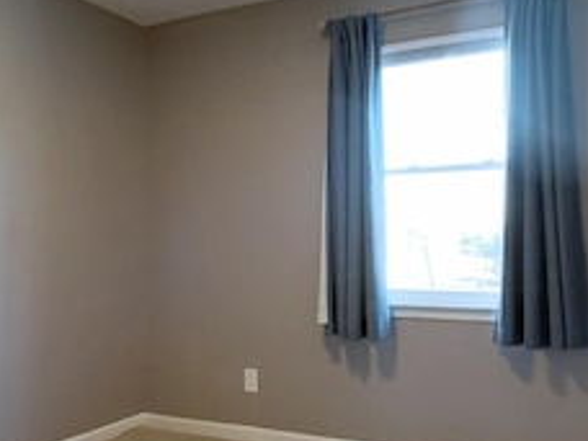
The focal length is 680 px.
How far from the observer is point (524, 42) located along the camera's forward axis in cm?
300

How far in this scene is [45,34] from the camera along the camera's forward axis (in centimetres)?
346

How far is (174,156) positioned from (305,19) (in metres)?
1.11

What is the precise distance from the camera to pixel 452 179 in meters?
3.29

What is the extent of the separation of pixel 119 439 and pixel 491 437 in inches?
77.9

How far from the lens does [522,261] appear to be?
2969mm

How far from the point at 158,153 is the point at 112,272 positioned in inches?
30.2

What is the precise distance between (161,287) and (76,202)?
2.47 ft

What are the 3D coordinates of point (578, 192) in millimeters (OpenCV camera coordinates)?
(1229, -122, 2948)

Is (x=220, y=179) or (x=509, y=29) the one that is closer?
(x=509, y=29)

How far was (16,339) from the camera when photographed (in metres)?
3.25

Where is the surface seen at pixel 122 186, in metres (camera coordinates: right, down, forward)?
(-1.00, -0.19, 3.93)

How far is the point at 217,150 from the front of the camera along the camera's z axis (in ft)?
12.7

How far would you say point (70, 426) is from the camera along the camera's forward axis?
3.53 meters

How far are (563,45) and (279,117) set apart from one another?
1465 millimetres

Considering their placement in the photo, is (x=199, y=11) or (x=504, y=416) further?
(x=199, y=11)

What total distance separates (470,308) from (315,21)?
66.4 inches

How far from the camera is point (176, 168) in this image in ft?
13.2

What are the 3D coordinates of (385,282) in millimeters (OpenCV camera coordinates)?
(452, 307, 3370)

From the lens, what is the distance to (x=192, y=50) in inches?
157

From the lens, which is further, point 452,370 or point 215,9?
point 215,9
